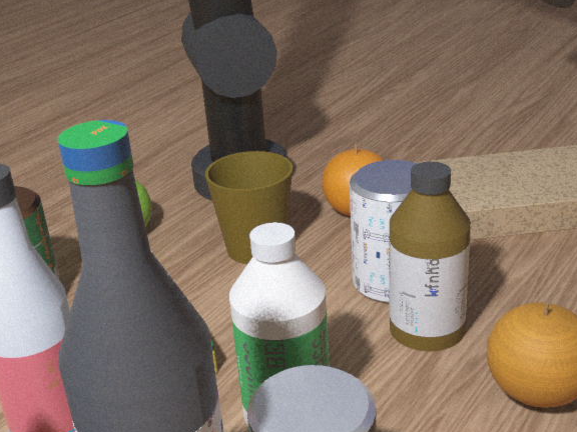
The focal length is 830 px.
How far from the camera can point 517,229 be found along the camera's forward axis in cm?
82.6

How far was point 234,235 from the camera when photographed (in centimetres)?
79.5

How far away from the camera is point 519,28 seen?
4.554ft

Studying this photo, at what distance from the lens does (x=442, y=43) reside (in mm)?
1350

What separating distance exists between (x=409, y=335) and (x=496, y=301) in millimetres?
103

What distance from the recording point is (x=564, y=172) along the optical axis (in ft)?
2.842

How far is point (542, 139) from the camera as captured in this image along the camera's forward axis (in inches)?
39.96

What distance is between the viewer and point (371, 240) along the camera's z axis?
0.713 m

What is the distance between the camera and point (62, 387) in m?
0.546

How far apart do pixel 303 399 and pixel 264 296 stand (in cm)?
9.2

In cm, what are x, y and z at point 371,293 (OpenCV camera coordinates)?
(7.3, 6.9, 74.1)

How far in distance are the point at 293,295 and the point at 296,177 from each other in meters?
0.429

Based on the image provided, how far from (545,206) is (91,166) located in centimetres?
57.6

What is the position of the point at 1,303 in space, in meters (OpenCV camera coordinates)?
(-0.178, 0.054, 0.507)

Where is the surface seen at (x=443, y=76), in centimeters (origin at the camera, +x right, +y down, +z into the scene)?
(22.5, -20.3, 122.1)

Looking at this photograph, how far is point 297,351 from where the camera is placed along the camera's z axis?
56.4cm
